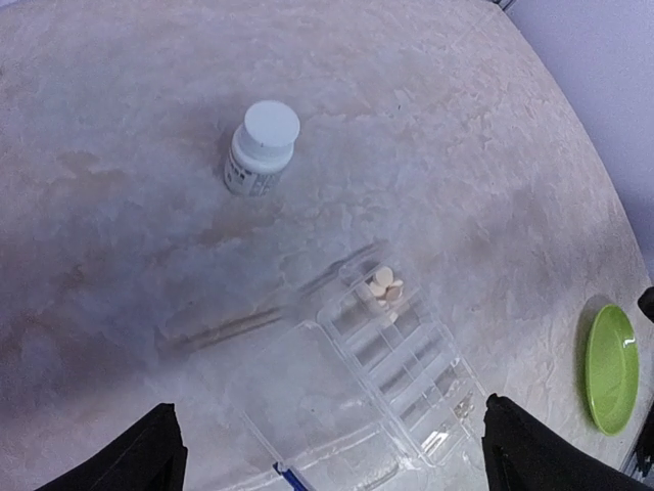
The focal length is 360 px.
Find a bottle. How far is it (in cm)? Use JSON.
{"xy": [262, 145], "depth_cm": 16.6}
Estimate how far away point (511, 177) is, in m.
0.329
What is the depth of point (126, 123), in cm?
19.9
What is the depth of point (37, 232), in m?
0.160
